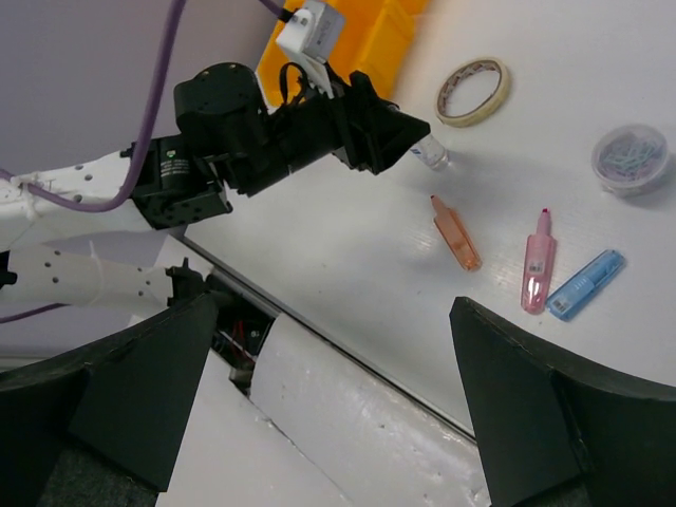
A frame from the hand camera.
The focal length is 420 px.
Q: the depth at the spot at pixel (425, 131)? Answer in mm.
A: 437 mm
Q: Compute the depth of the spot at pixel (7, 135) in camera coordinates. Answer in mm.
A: 652 mm
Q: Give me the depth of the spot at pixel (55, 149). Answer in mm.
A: 701 mm
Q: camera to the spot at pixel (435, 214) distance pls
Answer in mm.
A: 533 mm
